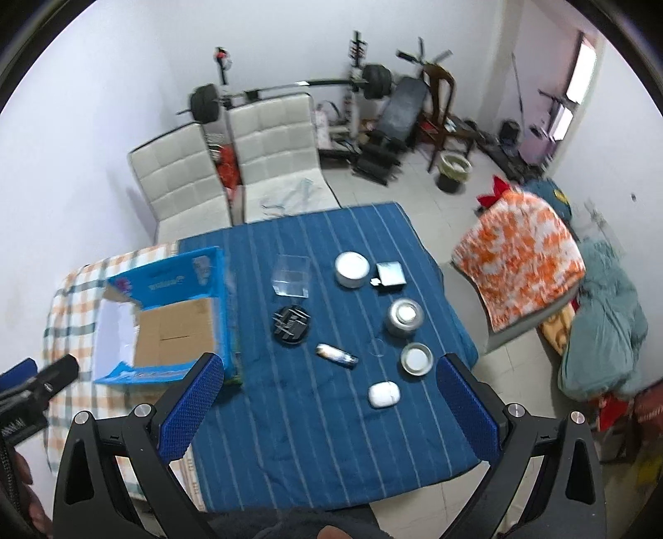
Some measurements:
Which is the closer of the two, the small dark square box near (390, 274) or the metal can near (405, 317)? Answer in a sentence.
Of the small dark square box near (390, 274) and the metal can near (405, 317), the one in front from the camera's view is the metal can.
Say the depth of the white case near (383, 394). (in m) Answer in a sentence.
In this image, the depth of the white case near (383, 394) is roughly 0.422 m.
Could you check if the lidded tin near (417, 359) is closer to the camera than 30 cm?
Nope
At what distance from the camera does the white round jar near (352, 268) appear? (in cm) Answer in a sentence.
Looking through the camera, the white round jar near (352, 268) is about 53.4 cm away.
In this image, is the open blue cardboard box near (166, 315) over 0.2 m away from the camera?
Yep
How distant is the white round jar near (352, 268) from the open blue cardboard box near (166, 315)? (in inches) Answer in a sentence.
The open blue cardboard box near (166, 315) and the white round jar near (352, 268) are 17.5 in apart.
